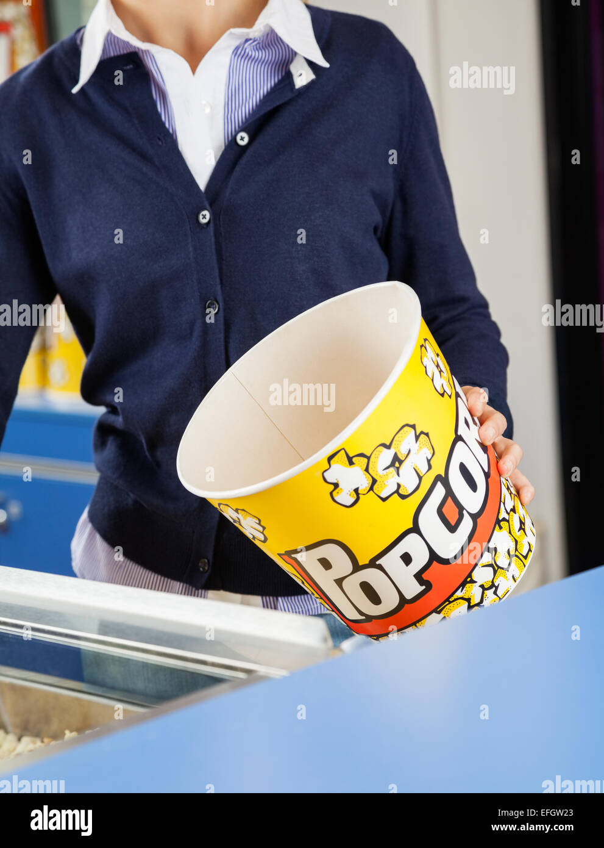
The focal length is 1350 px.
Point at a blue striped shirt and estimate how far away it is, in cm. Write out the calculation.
Pixel: (236, 110)
Opposite edges: (160, 589), (241, 41)
Apparent span = √((241 − 160)² + (589 − 41)²) = 554 px
Physical span ≈ 50.7 cm
Depth = focal length × physical span ÷ apparent span = 1350 × 50.7 ÷ 554 = 123.5 cm
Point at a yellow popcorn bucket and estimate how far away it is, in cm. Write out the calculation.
Pixel: (360, 467)
Opposite edges: (256, 345), (482, 604)
Apparent span = √((482 − 256)² + (604 − 345)²) = 344 px
Physical span ≈ 21.8 cm
Depth = focal length × physical span ÷ apparent span = 1350 × 21.8 ÷ 344 = 85.6 cm
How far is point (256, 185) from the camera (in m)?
1.189
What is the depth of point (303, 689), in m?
0.761
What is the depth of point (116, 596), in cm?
84.8
